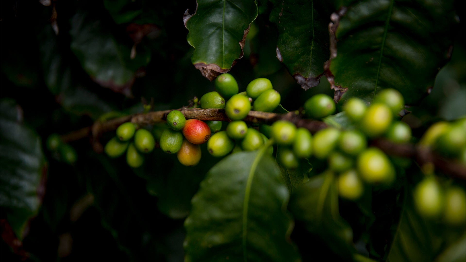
> Need depth of the ripening coffee cherry located at <428, 197> from the camera. Answer in cm.
11.8
> Estimate the camera's range to the green leaf located at <240, 212>. Answer in cm.
15.3
> Depth reading at point <253, 115> in cm?
16.4
> how far away is point <34, 147> from the camera in this shot
Answer in cm.
20.9
> At what distance from the camera does point <228, 56> appear in cm?
19.7
> Point <363, 80> is how far from the camera in cm?
18.7
